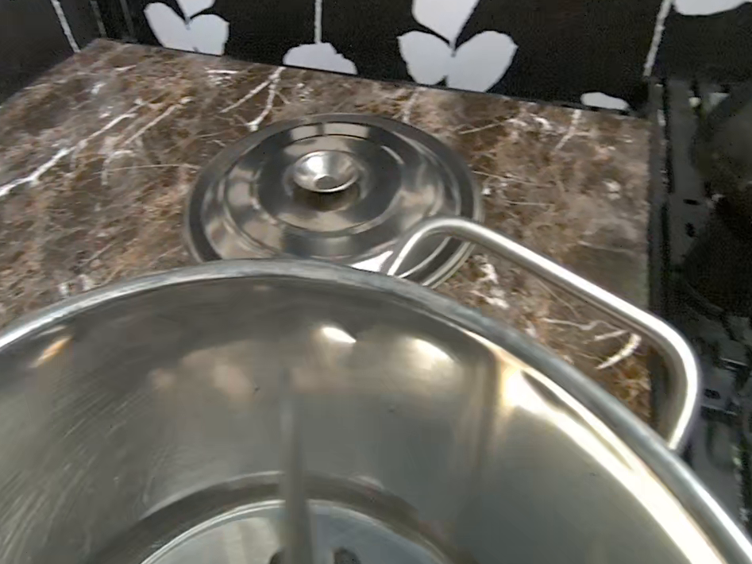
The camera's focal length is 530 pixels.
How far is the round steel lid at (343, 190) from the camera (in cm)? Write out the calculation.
Physical size ≈ 25.9 cm
Edges: (196, 183), (479, 197)
Apparent size = √((479 − 196)² + (197 − 183)²) = 283 px
Depth = focal length × physical size ÷ apparent size = 530 × 25.9 ÷ 283 = 48.5 cm
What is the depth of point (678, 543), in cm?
12.6
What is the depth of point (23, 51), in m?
0.696
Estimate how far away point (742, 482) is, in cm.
29.8
